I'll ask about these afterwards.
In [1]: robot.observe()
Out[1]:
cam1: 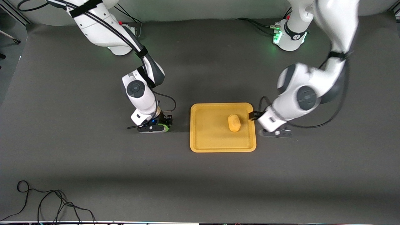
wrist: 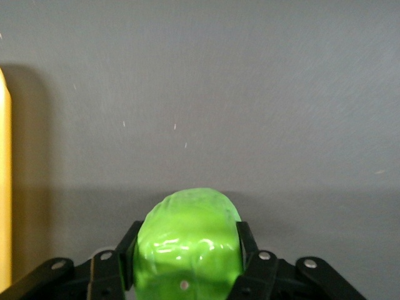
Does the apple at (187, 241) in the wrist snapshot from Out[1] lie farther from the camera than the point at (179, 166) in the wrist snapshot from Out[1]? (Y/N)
N

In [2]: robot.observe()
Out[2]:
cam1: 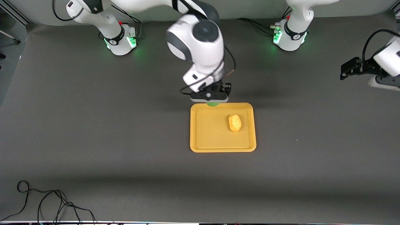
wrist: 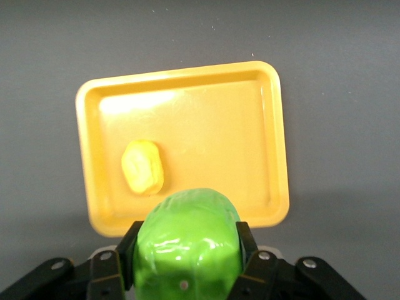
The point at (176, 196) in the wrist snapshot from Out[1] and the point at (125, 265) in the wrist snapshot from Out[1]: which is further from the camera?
point at (176, 196) in the wrist snapshot from Out[1]

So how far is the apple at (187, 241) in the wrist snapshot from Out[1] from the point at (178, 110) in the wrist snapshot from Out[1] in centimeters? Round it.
11

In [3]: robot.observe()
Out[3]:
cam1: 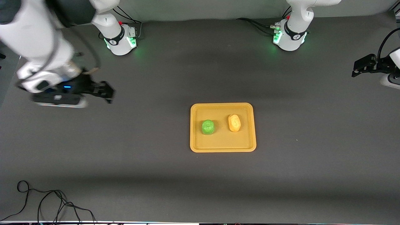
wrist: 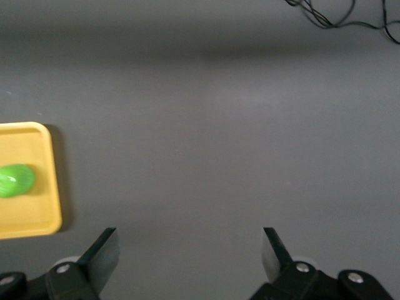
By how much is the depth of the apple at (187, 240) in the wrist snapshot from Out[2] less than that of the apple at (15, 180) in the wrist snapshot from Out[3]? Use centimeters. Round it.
40

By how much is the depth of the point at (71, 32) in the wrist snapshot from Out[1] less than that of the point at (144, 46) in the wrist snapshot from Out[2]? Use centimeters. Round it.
21

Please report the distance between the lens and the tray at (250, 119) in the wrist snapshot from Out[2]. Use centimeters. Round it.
41

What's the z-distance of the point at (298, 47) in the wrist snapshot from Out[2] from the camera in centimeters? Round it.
40

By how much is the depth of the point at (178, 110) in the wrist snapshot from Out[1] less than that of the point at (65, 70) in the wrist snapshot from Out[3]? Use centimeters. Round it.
36

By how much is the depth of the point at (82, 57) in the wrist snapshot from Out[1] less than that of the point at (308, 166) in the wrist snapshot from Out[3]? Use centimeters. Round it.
41

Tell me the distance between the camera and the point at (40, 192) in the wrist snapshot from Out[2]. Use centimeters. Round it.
44

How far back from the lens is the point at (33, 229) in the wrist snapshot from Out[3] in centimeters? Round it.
57

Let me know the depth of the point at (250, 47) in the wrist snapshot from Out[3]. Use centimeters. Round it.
58

